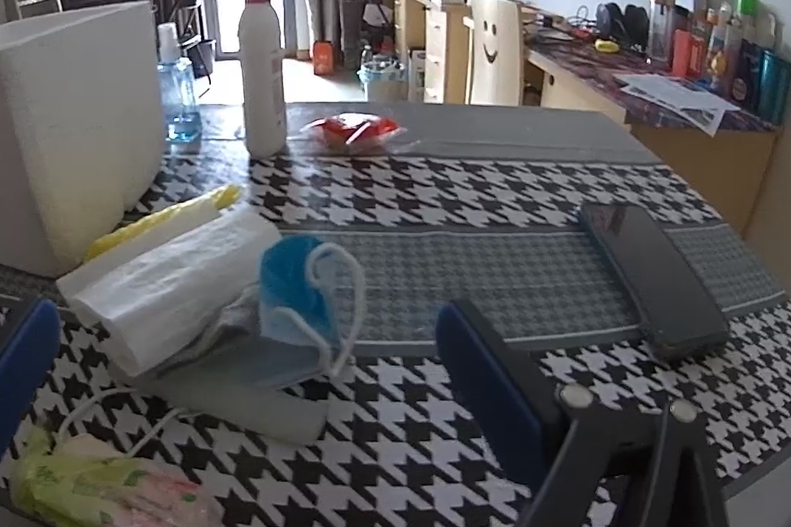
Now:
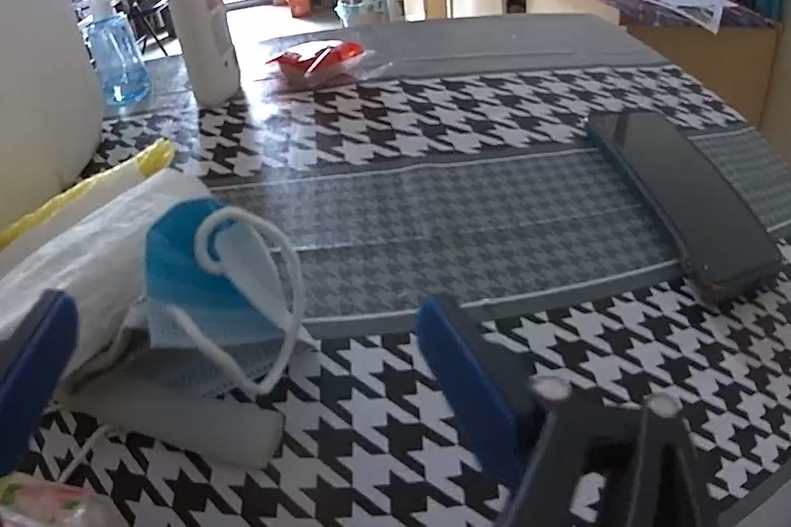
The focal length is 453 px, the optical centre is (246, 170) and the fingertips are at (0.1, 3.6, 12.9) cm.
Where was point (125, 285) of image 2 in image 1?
[214, 295]
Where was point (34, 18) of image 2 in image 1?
[126, 54]
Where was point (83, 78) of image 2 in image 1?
[153, 116]
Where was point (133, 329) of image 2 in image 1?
[230, 328]
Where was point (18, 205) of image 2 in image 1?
[92, 217]
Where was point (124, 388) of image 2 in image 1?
[200, 378]
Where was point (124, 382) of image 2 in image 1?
[200, 373]
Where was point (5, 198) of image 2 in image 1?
[82, 210]
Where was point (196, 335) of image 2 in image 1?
[310, 334]
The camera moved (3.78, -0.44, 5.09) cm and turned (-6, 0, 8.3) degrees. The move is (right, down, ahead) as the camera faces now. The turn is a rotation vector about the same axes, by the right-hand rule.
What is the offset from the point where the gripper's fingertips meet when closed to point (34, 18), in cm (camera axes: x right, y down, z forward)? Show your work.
Same point in image 1: (126, 54)
Lens distortion: too large to triangulate
Estimated depth ≈ 27.2 cm
Right of the camera ≈ -14.5 cm
Down from the camera ≈ -10.3 cm
From the fingertips = (right, down, depth) - fingertips = (-14.5, -10.3, 27.2) - (0.1, 3.6, 12.9) = (-14.6, -13.9, 14.3) cm
Is that point where the fingertips would close? no
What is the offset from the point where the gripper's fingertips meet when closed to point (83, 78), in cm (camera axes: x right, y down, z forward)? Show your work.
Same point in image 1: (153, 116)
Lens distortion: too large to triangulate
Estimated depth ≈ 33.3 cm
Right of the camera ≈ -12.8 cm
Down from the camera ≈ -7.2 cm
From the fingertips = (right, down, depth) - fingertips = (-12.8, -7.2, 33.3) - (0.1, 3.6, 12.9) = (-12.9, -10.8, 20.4) cm
Is that point where the fingertips would close? no
